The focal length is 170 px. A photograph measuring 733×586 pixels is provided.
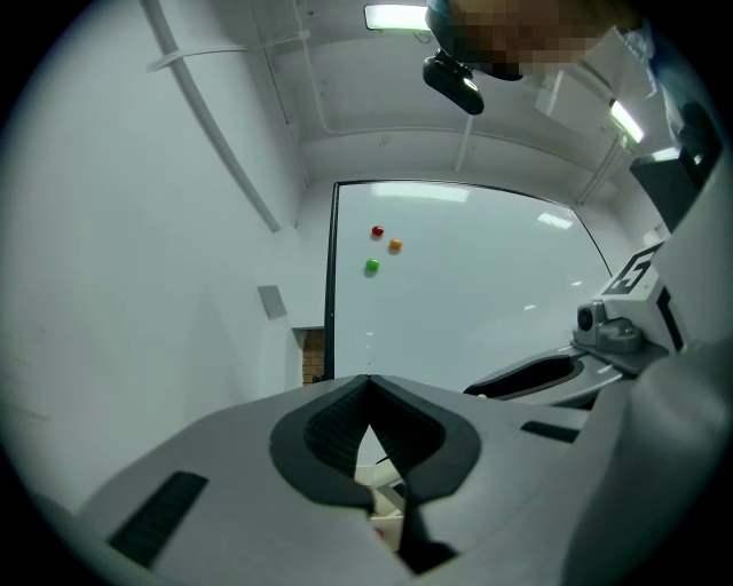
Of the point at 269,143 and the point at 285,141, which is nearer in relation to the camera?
the point at 269,143

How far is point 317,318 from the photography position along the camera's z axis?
3.291 feet

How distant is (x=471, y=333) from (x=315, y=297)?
36.52 inches

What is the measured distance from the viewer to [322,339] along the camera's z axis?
3.456ft

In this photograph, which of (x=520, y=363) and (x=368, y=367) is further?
(x=368, y=367)

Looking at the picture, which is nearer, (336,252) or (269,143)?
(336,252)

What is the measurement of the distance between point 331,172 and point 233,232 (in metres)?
1.32

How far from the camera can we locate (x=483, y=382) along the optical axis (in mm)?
118

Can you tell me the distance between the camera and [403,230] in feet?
1.33

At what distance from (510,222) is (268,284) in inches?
45.01

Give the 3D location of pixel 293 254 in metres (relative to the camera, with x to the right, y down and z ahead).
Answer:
(-0.505, -0.268, 1.120)

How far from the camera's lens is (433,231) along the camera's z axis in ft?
1.33

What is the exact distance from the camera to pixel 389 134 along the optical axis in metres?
1.25

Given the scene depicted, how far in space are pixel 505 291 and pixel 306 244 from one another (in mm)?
1256

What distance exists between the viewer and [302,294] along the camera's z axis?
107.7cm

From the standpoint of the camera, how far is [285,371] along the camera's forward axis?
34.05 inches

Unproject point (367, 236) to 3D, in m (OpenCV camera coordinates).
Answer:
(-0.001, -0.137, 0.402)
